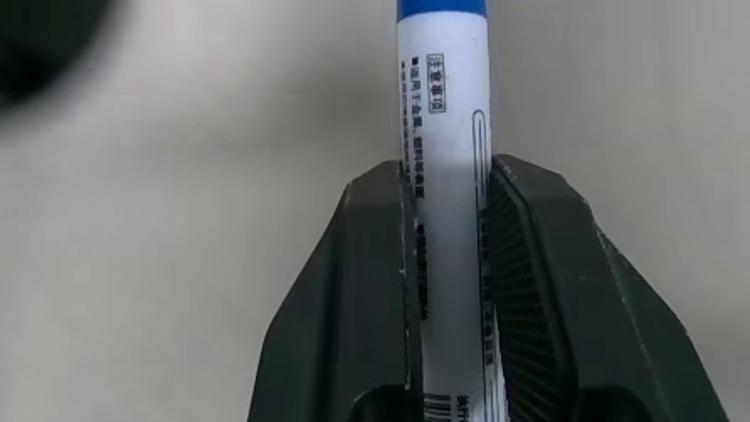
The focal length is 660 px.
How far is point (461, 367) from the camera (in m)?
0.089
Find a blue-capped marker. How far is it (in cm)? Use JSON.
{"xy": [444, 66], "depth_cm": 9.5}
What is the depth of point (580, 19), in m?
0.121
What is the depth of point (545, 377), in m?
0.064
